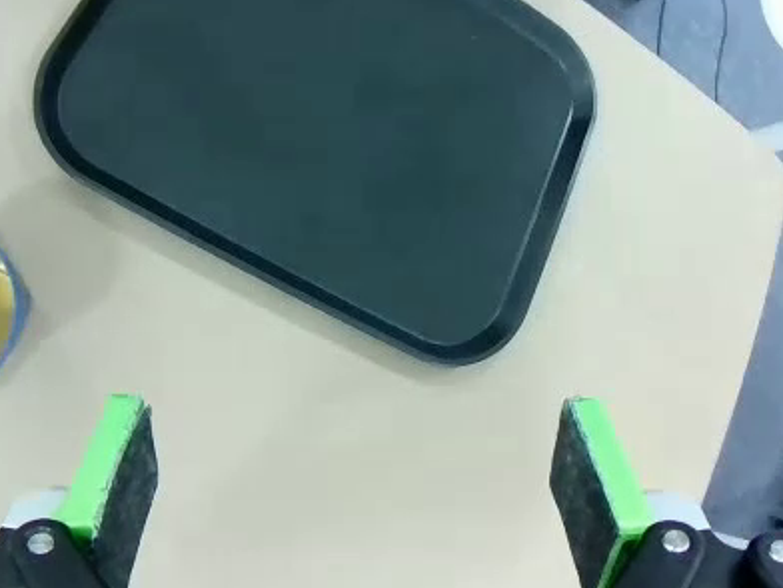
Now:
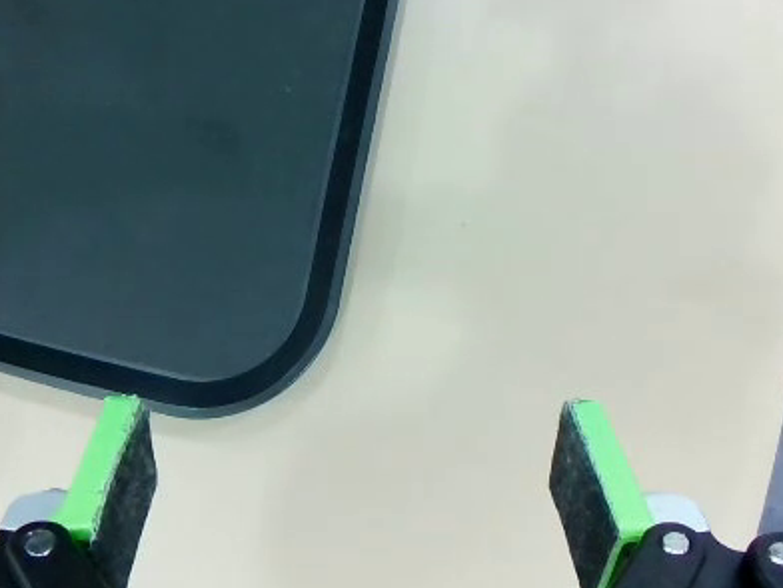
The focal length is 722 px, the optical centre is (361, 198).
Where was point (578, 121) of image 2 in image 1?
[651, 243]
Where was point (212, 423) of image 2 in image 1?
[425, 372]
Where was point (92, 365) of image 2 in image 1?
[363, 316]
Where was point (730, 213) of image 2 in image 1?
[713, 319]
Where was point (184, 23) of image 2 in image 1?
[463, 111]
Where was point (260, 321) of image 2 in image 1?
[471, 313]
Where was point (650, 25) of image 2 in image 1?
[697, 197]
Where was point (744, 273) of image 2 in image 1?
[713, 357]
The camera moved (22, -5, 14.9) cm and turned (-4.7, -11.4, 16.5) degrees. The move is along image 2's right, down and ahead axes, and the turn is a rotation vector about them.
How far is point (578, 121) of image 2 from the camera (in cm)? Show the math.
In image 1: (651, 243)
Lens distortion: too large to triangulate
Estimated depth ≈ 33.1 cm
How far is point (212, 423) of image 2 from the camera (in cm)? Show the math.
In image 1: (425, 372)
Lens distortion: too large to triangulate
Estimated depth ≈ 29.8 cm
